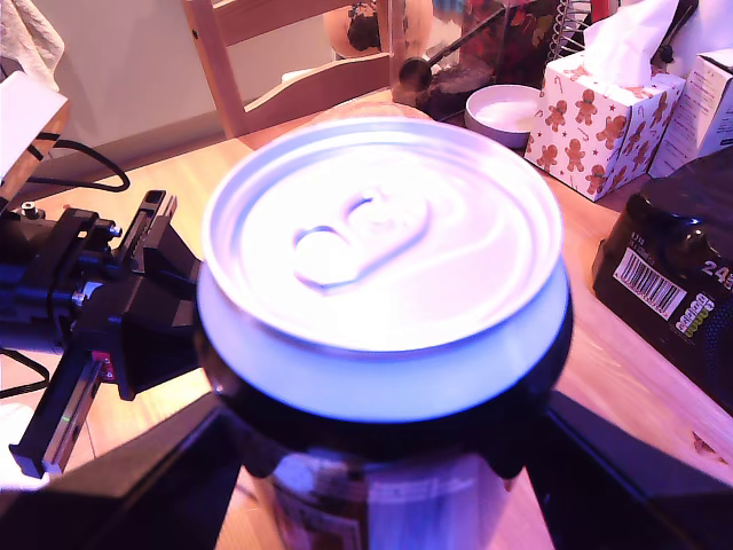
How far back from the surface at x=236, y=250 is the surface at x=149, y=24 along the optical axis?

1622 mm

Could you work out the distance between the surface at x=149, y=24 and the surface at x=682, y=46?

1677 mm

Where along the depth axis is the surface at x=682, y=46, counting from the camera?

551 mm

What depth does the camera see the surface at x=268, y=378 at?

75 mm

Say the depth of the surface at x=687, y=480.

81 mm

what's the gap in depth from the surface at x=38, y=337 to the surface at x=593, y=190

367 mm

